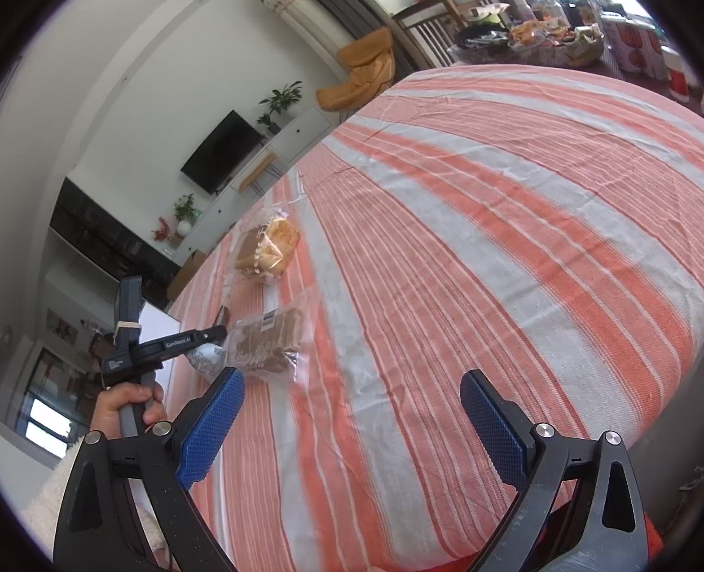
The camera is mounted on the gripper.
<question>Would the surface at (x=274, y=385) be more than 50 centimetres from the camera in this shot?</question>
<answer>No.</answer>
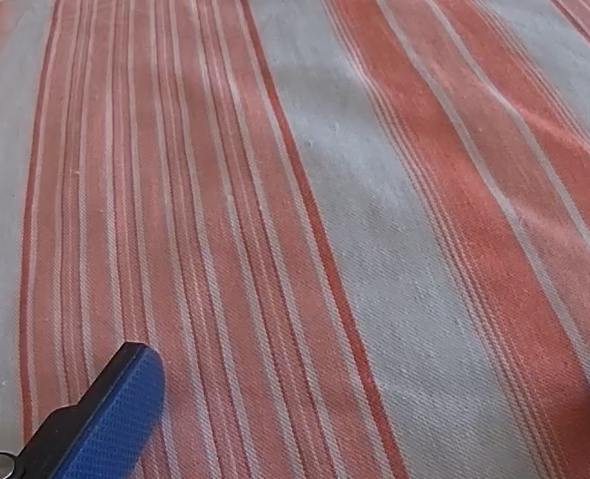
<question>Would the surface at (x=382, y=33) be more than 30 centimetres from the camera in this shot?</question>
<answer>No.</answer>
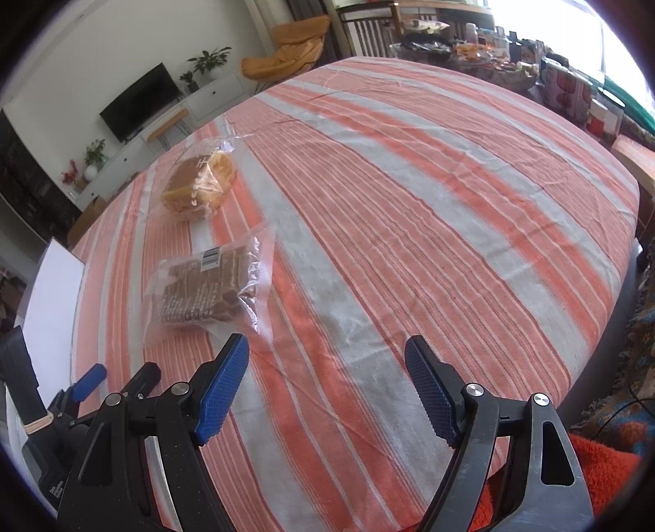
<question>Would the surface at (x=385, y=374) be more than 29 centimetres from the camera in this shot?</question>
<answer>No.</answer>
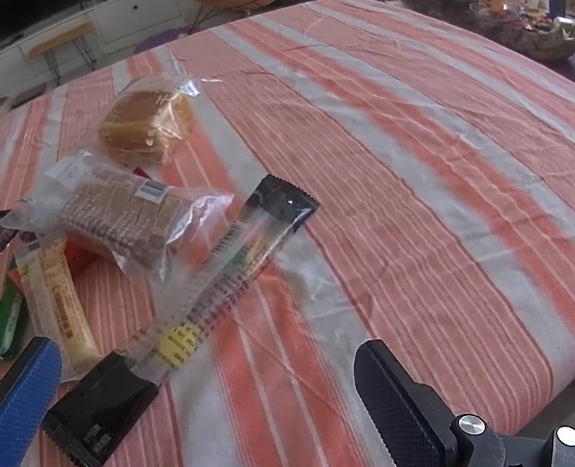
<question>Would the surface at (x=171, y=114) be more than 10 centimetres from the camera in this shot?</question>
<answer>Yes.</answer>
